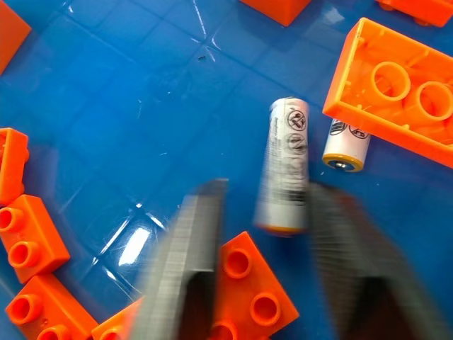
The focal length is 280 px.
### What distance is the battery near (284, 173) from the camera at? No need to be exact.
0.10 m, roughly.

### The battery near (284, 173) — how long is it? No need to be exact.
Roughly 0.05 m at its longest.

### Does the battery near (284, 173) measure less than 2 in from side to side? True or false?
true

